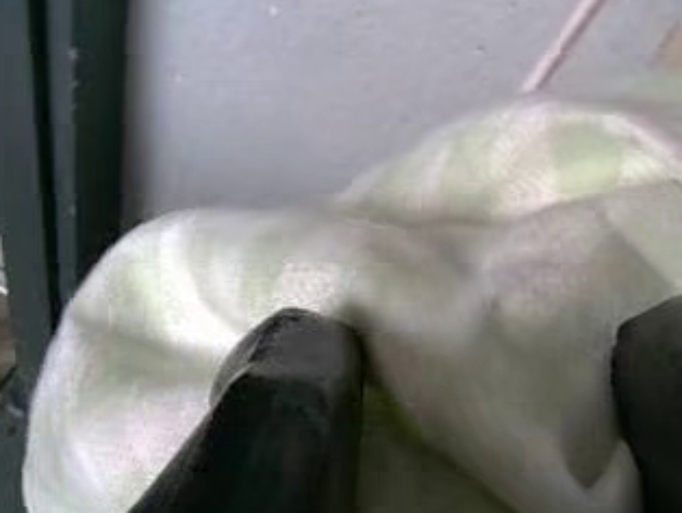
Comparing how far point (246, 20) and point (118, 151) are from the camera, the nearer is point (246, 20).
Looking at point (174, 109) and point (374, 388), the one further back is point (174, 109).
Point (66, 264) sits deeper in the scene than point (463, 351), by 68 cm.
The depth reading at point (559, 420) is 9 cm.
